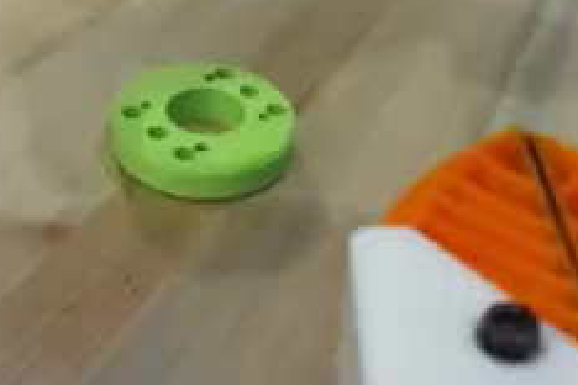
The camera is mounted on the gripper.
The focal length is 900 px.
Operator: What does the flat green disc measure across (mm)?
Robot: approx. 87 millimetres
